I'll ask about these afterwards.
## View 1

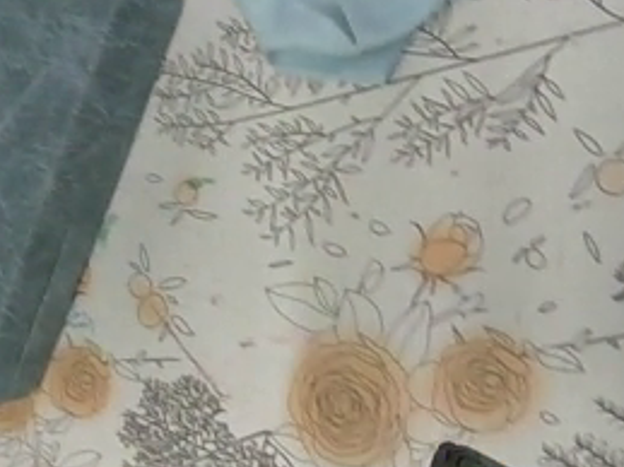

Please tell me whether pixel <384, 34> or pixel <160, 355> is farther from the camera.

Pixel <160, 355>.

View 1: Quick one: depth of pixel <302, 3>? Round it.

~0.29 m.

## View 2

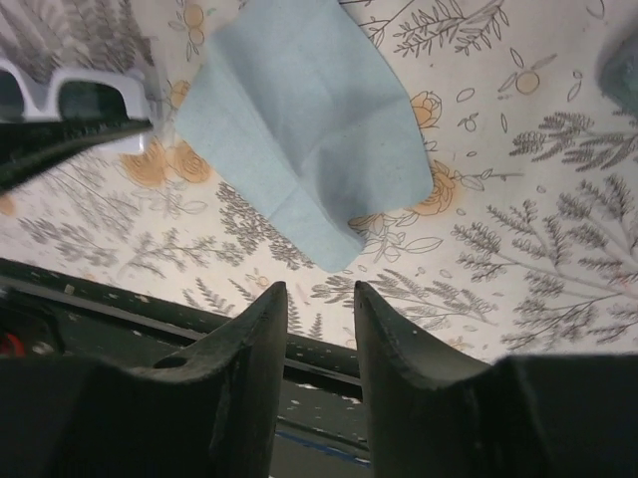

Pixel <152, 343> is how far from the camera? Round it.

~0.34 m.

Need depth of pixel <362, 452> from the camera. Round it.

~0.30 m.

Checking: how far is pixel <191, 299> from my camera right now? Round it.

~0.30 m.

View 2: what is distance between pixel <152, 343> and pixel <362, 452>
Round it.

~0.20 m.

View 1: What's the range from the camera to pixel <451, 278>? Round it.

~0.28 m.

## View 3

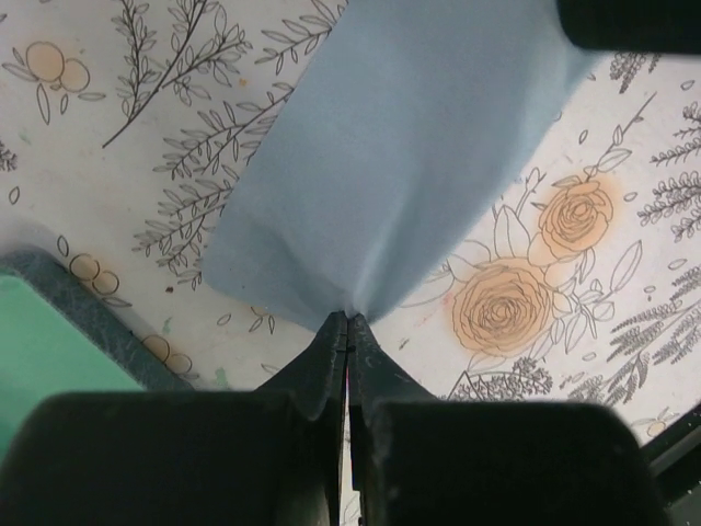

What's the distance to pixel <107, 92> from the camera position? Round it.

~0.12 m.

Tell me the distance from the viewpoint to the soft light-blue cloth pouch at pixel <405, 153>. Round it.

~0.14 m.

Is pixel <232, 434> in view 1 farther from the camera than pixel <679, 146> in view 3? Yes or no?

Yes.

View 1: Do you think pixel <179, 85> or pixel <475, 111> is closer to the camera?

Pixel <475, 111>.

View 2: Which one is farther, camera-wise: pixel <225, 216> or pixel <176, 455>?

Pixel <225, 216>.

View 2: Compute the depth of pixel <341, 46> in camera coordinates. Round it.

~0.19 m.

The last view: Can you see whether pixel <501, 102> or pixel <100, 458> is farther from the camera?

Pixel <501, 102>.

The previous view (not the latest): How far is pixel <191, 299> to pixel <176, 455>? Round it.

~0.26 m.

